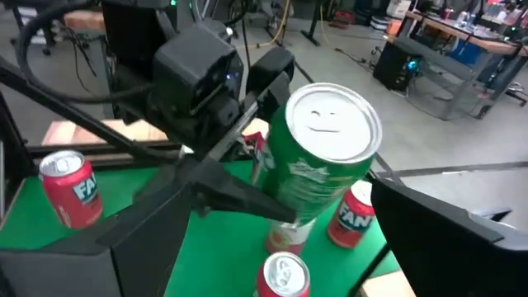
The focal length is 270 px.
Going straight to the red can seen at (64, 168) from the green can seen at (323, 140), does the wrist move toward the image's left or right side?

Left

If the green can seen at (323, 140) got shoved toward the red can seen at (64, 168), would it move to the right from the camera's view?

No

